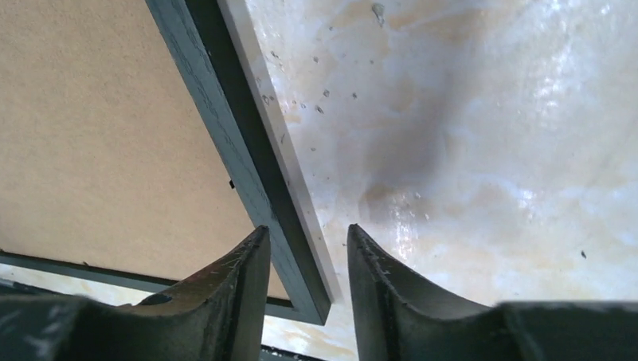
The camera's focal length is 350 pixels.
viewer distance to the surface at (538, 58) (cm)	9.4
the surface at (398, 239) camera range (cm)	15.7
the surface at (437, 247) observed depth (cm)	15.2
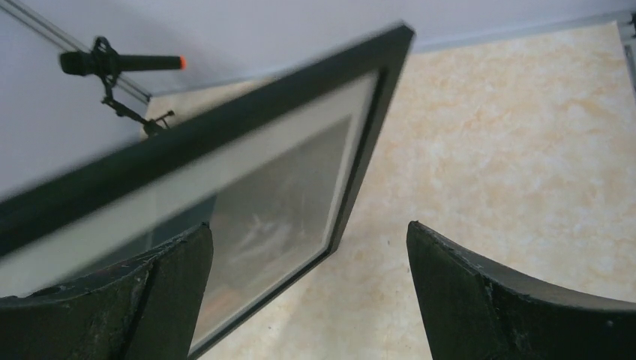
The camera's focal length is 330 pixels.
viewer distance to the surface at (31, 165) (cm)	73.5
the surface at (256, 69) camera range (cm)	82.8
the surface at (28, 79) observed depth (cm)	73.3
